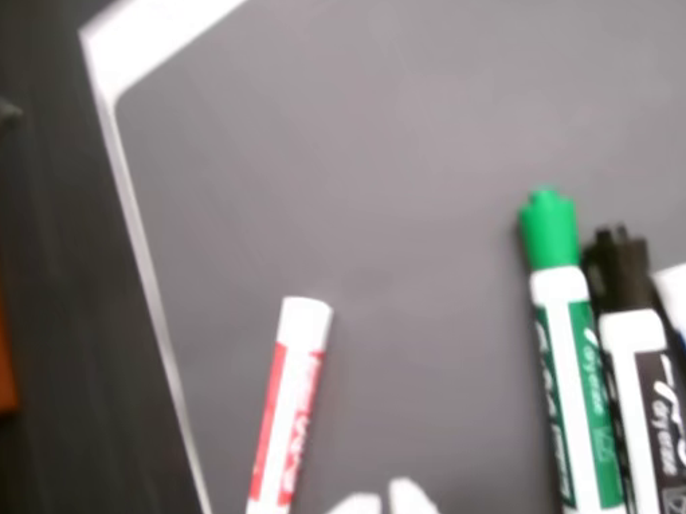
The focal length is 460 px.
est. distance the red marker at [282, 436] to the spot at [175, 307]: 97 millimetres.
the red marker at [282, 436] range from camera: 189 millimetres.
depth at the spot at [175, 307]: 246 millimetres.
the spot at [624, 426] camera range: 145 millimetres.
proximity winner the spot at [551, 368] vs the spot at [240, 246]: The spot at [551, 368].
the spot at [294, 145] depth (from camera): 227 millimetres.
line length the spot at [683, 407] to the spot at [551, 368]: 45 millimetres.
